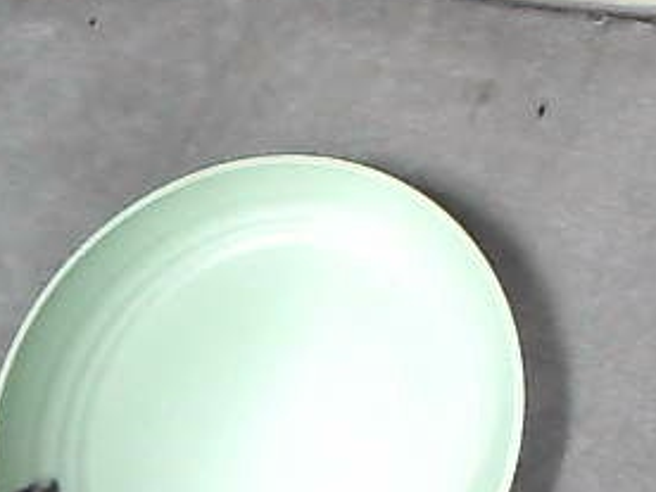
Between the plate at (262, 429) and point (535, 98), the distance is 16.3 centimeters.
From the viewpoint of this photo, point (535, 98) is 41.1 centimeters away.
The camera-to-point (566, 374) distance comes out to 36.4 centimeters.
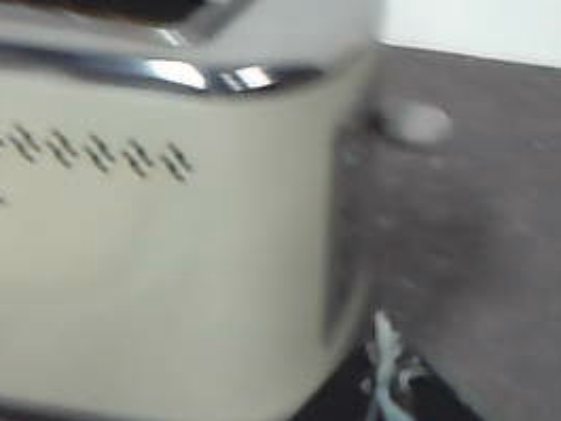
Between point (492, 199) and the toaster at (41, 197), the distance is 32.5 centimeters.
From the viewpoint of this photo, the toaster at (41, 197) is 34.9 centimeters away.
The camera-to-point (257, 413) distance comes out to 38.8 centimeters.
